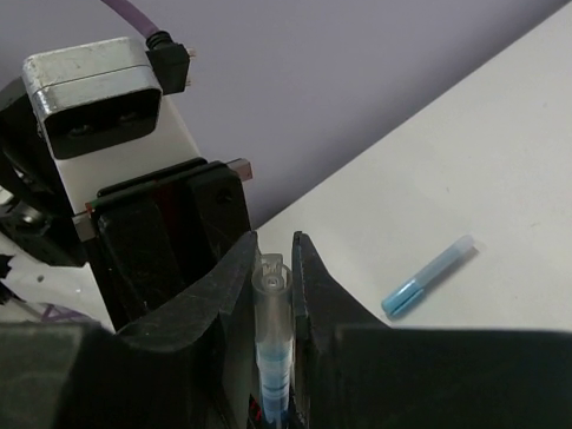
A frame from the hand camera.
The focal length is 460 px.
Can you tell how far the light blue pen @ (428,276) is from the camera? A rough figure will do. It's roughly 19 inches from the lens.
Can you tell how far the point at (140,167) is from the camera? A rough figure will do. It's roughly 8 inches from the lens.
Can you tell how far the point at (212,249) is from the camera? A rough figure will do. It's roughly 8 inches from the lens.
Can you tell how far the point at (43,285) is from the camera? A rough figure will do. It's roughly 19 inches from the lens.
